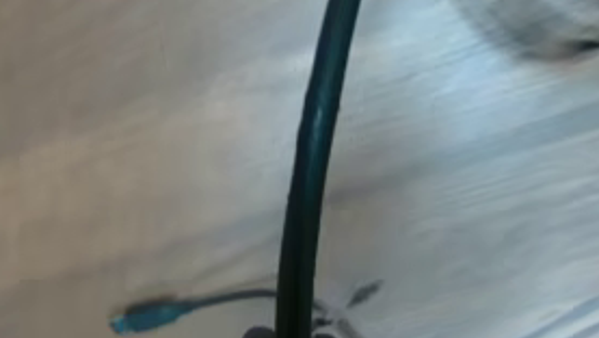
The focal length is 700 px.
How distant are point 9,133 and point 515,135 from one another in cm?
27.4

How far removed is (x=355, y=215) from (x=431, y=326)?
6.8 centimetres

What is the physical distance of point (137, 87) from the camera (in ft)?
1.248

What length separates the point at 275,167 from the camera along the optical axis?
37.3 centimetres

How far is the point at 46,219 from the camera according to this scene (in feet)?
1.283

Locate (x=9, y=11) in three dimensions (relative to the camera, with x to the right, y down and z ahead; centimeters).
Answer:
(-16.3, -8.8, 38.8)

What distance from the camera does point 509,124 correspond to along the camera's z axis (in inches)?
14.06

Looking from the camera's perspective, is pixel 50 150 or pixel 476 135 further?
pixel 50 150

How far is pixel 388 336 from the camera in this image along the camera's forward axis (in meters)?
0.372

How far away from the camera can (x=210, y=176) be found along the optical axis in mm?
378

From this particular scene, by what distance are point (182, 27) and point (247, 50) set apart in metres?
0.038

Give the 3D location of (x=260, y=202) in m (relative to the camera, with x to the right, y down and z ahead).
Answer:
(-0.021, 0.017, 0.375)

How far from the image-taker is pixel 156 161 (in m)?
0.381

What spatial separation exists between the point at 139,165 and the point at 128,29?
2.93 inches

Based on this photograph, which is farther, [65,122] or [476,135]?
[65,122]

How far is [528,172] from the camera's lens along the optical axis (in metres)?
0.357

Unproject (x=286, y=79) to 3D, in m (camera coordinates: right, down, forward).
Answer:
(-0.007, -0.048, 0.370)

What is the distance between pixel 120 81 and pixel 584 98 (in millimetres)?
244

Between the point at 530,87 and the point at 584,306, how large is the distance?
11.3 centimetres

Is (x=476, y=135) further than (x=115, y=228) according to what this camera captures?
No

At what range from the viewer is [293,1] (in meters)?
0.367
